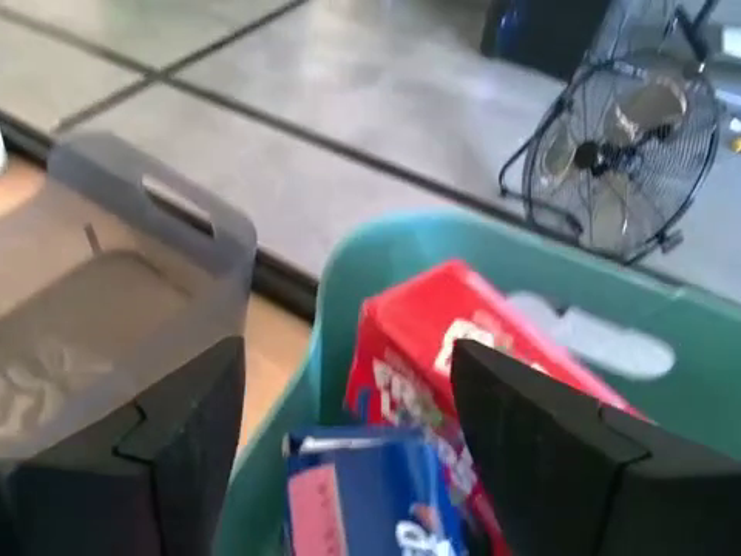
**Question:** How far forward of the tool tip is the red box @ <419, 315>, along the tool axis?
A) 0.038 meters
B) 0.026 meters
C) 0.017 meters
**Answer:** A) 0.038 meters

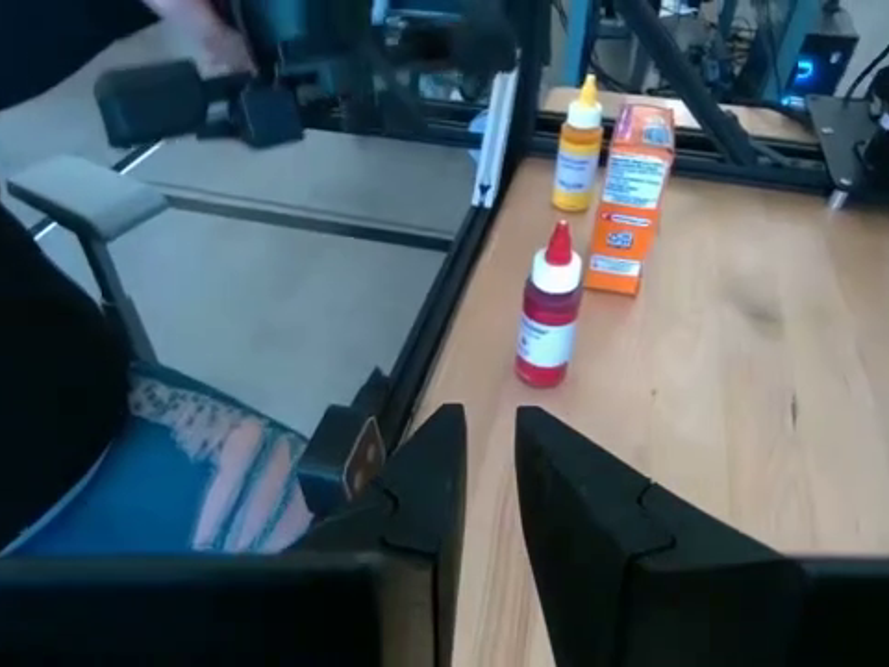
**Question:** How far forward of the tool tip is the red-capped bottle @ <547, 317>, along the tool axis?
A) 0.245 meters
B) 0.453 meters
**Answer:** A) 0.245 meters

